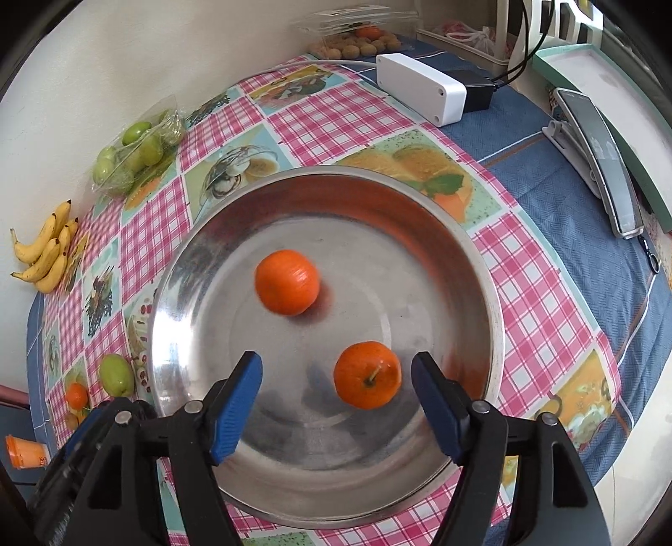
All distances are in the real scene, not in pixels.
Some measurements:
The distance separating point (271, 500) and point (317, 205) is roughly 201 millimeters.
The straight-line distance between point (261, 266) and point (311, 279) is 32 millimeters.
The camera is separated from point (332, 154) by 209 millimeters.
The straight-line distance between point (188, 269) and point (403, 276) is 158 millimeters.
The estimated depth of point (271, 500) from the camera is 112 millimeters.
